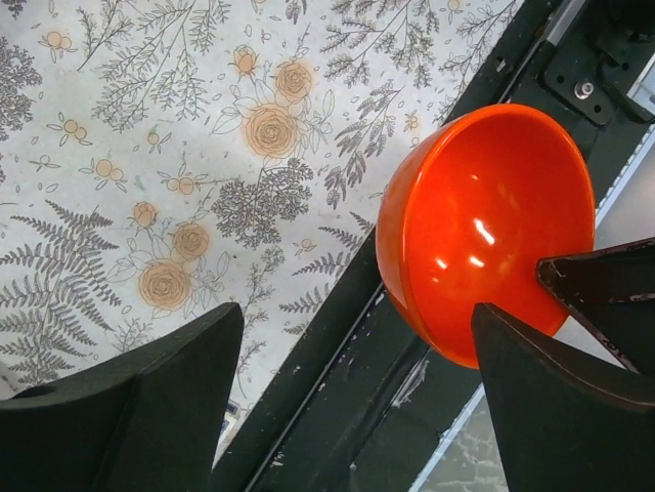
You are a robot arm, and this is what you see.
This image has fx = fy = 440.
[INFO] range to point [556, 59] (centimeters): 33.5
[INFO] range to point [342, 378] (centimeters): 37.3
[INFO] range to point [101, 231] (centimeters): 35.2
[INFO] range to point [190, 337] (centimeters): 10.9
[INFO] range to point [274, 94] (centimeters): 34.2
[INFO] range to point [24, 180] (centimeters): 34.5
